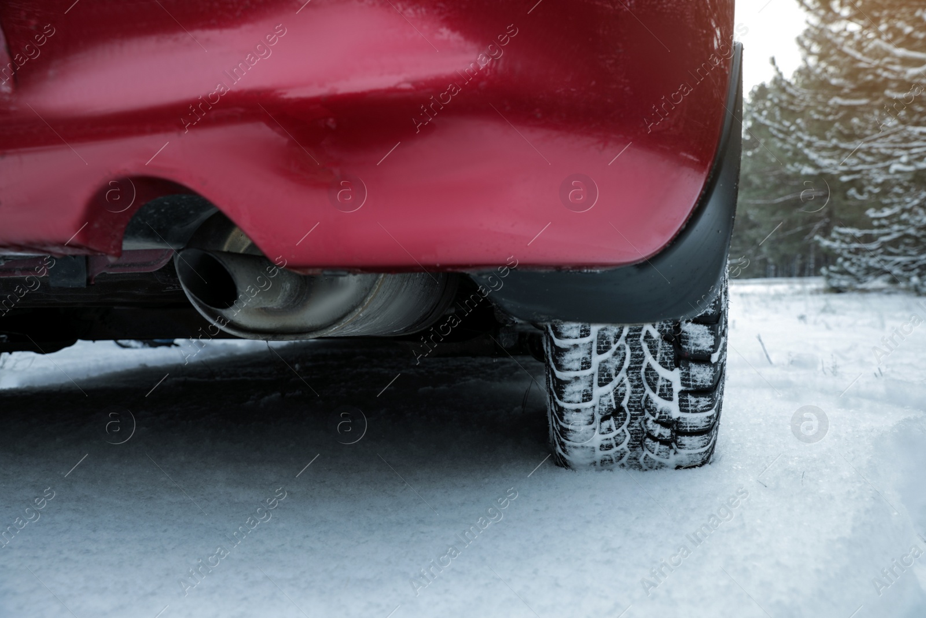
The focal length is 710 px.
- From this vantage point, how far off is the rear wheel?
- 91.2 cm
- distance from camera to the exhaust pipe?
- 74.2 cm
- How far from the camera would you say the surface at (x=187, y=233) is?
- 71.5 cm
